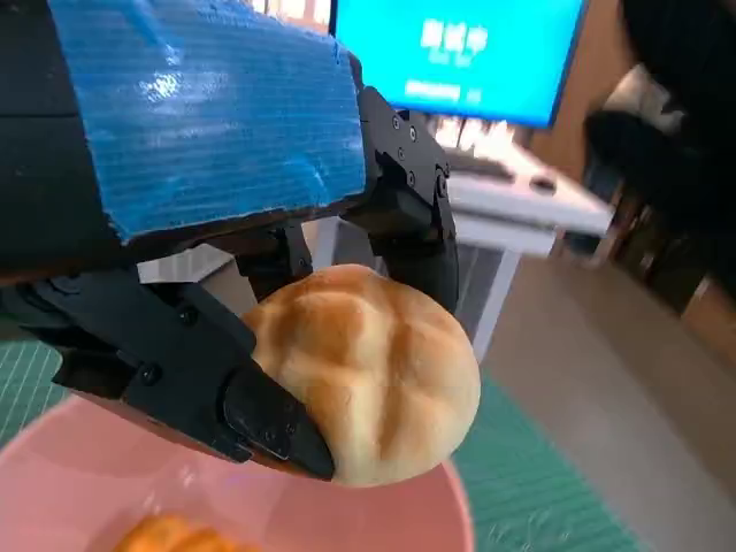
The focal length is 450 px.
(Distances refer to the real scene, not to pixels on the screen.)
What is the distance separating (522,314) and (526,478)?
201.2 centimetres

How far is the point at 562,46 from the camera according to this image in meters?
1.067

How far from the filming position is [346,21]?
1.012 m

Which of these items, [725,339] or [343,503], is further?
[725,339]

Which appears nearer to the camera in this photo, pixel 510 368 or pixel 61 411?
pixel 61 411

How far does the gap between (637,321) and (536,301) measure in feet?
1.902

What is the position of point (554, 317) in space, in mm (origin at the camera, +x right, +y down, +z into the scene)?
(952, 198, 2273)

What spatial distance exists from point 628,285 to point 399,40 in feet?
8.282

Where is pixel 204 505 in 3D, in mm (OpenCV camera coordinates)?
(-88, 123, 243)

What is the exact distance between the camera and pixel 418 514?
215mm

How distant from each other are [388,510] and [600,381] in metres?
1.900

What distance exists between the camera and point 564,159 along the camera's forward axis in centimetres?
312.7

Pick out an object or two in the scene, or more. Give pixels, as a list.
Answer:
- bread [369, 385]

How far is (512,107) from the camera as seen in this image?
1.136m

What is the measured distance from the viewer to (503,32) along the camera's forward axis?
1060mm

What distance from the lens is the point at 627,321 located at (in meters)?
2.407

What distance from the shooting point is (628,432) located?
5.211 ft

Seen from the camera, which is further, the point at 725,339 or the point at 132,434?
the point at 725,339
